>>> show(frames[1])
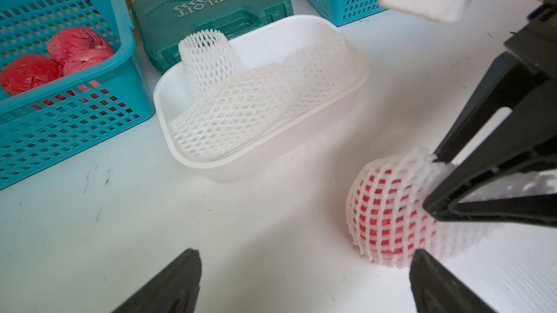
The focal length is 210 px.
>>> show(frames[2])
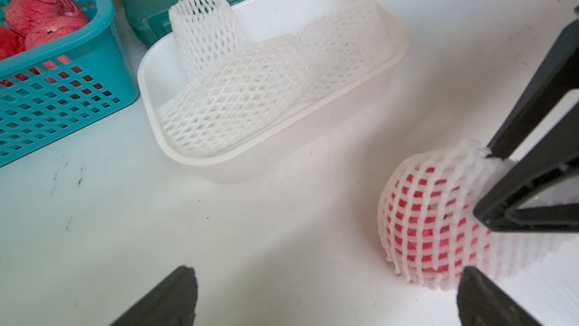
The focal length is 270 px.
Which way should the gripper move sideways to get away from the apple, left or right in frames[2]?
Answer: right
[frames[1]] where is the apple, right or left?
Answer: left
